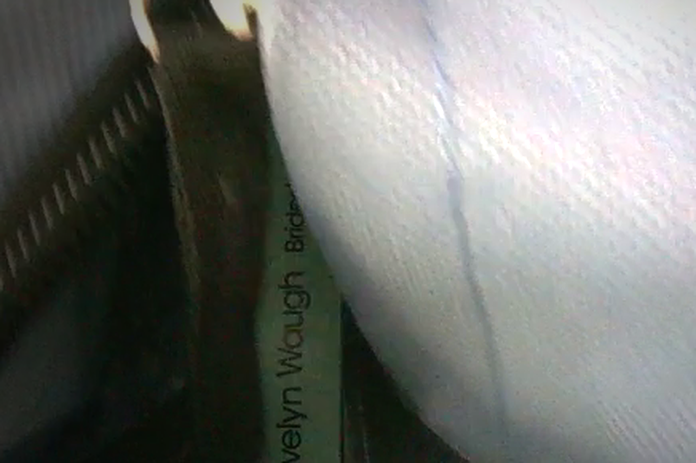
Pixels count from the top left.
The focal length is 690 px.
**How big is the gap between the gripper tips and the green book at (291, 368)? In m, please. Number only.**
0.043

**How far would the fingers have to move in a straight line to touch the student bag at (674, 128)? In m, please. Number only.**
0.089

